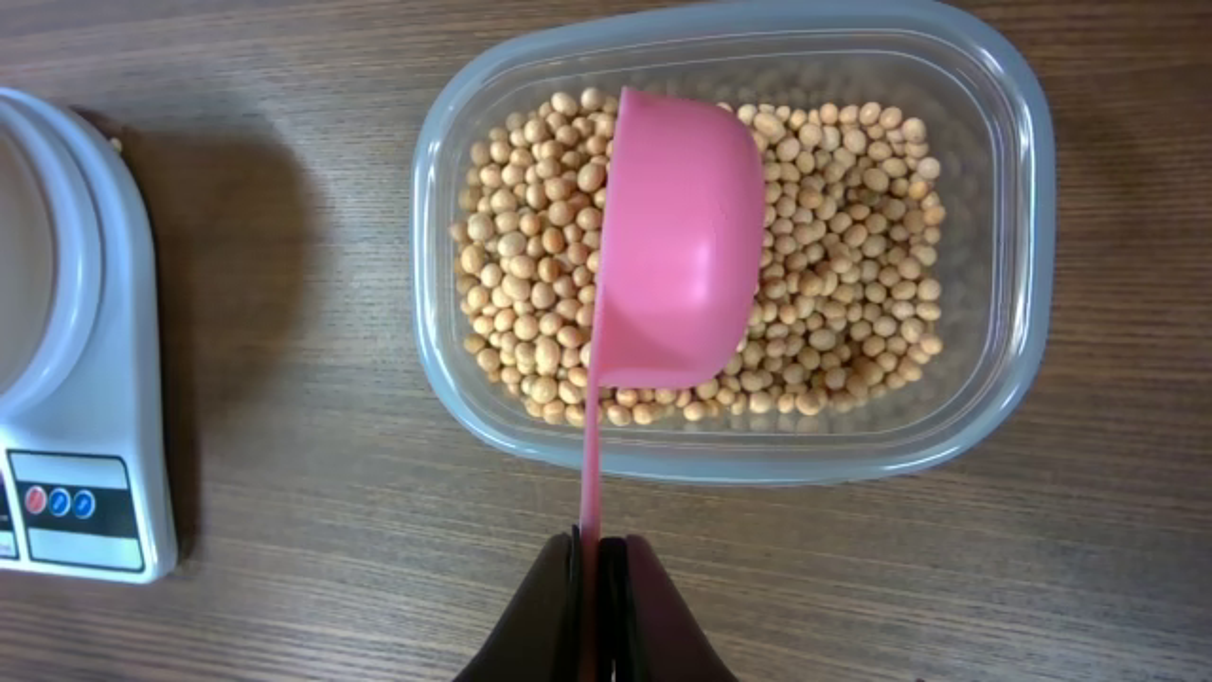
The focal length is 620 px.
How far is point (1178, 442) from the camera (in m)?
0.197
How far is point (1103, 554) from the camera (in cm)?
20.3
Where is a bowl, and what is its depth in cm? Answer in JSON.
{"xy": [911, 55], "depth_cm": 14.8}
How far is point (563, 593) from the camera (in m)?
0.072
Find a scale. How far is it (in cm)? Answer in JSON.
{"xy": [86, 510], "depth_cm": 27.3}
